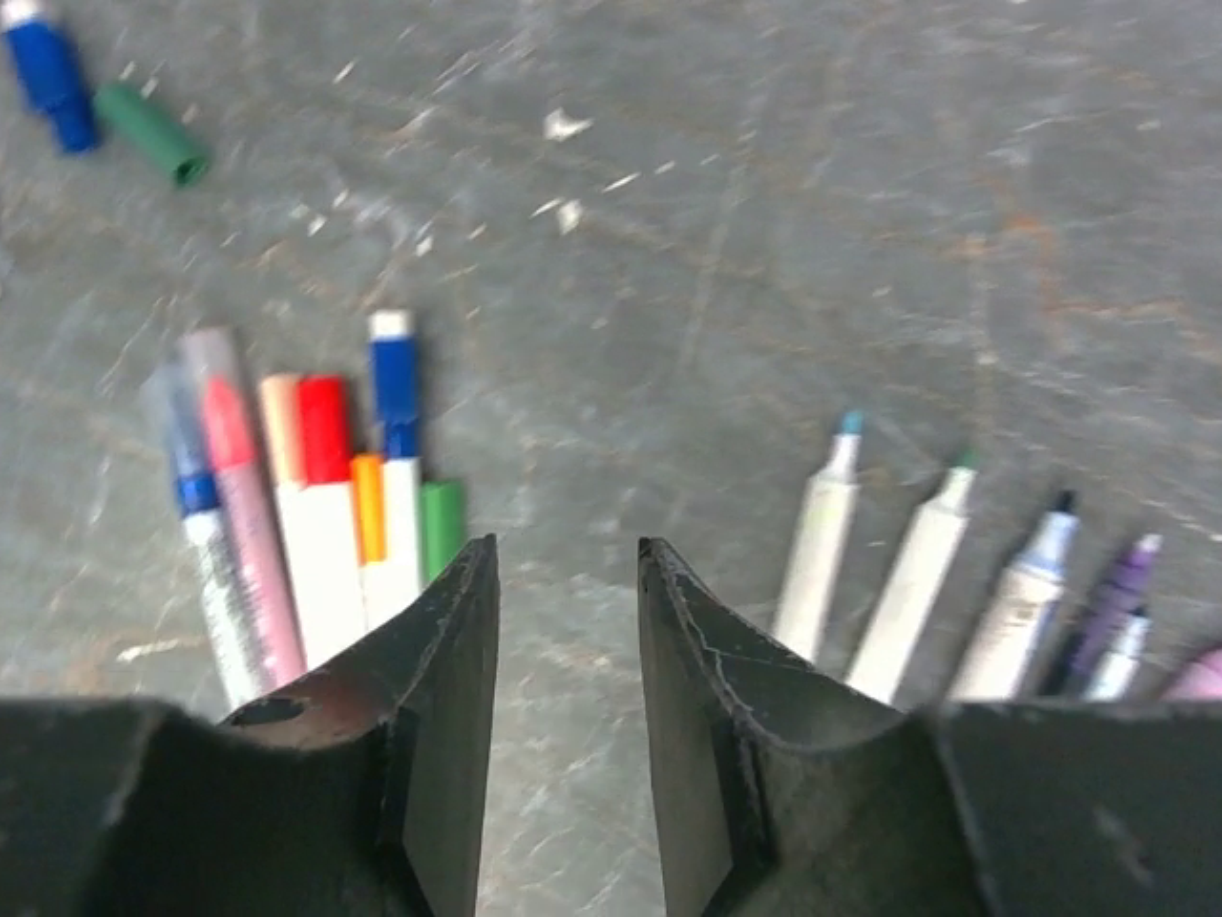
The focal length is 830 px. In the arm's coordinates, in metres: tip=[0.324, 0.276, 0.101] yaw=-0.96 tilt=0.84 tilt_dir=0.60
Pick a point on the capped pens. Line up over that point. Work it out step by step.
Capped pens: pixel (308, 516)
Going straight down, the gripper lands at: (568, 503)
Offset right in the picture: about -0.072 m
Offset up in the picture: about -0.002 m
Picture right, in the arm's axes = (cos(yaw), sin(yaw)) = (cos(-0.96), sin(-0.96)) = (0.574, -0.819)
Picture up, in the arm's axes = (-sin(yaw), cos(yaw)) = (0.819, 0.574)
Move = offset right * picture right + offset up * picture up = -0.072 * (0.574, -0.819) + (-0.002) * (0.819, 0.574) = (-0.043, 0.058) m
New position = tip + move = (0.324, 0.276) + (-0.043, 0.058) = (0.281, 0.334) m
Distance to move = sqrt((-0.043)^2 + 0.058^2) = 0.072 m
Lined up to begin with (within 0.02 m)? 0.072 >= 0.02, so no
